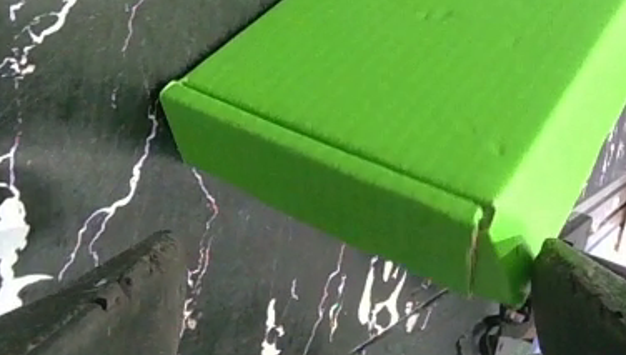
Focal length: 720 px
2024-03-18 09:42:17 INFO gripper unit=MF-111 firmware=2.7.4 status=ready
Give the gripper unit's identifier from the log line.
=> The unit is MF-111.
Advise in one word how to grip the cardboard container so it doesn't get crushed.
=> Gently
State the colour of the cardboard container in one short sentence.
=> It is bright green.
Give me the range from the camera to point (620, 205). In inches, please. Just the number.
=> 29.6
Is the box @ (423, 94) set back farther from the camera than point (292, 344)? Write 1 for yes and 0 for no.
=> 0
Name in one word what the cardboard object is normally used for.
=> Packaging
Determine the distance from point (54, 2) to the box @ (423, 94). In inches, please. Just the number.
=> 3.1
